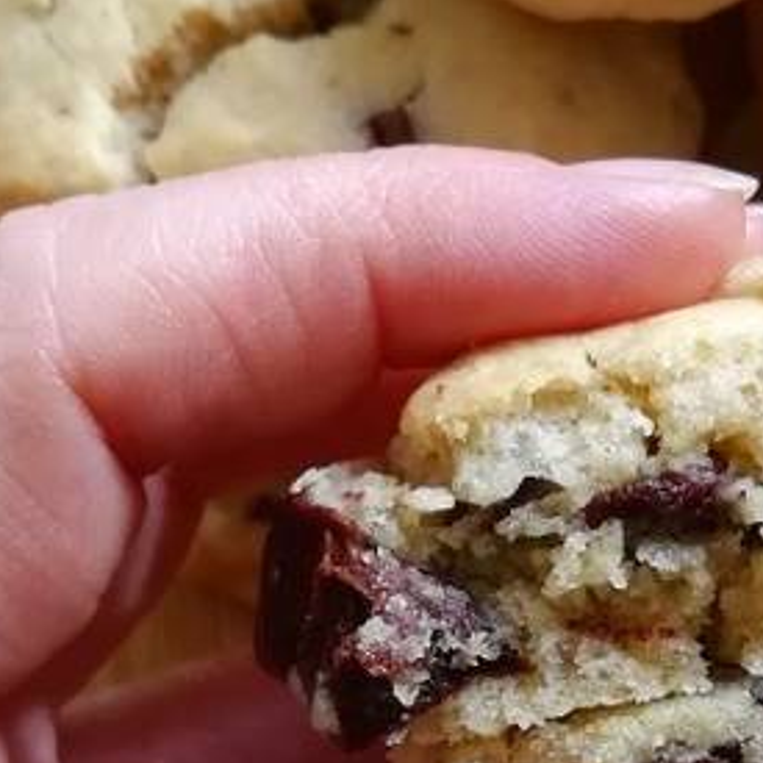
Input: What's the depth of the chocolate chunk seen at column 364, row 625 in this frame, in m? Digits only.
Output: 0.204
Input: Measure the width of the chocolate chunk seen at column 364, row 625 from the image. Use m. Digits only.
Output: 0.014
